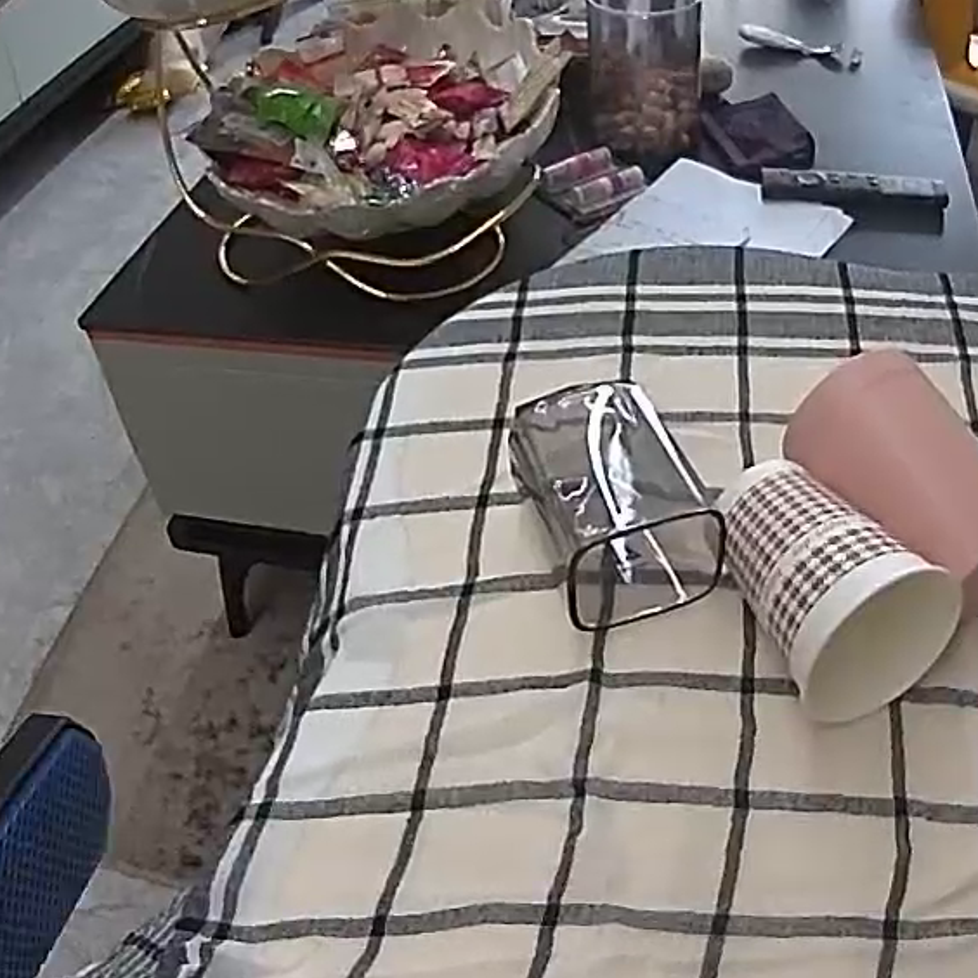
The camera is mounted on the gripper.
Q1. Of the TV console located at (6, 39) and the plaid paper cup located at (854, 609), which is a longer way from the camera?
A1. The TV console

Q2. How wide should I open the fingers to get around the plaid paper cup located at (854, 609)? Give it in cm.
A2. 5.8 cm

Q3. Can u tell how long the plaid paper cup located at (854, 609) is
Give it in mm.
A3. 104 mm

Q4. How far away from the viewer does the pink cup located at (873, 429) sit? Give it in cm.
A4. 42.0 cm

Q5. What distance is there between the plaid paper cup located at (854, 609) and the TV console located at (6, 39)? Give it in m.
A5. 1.844 m

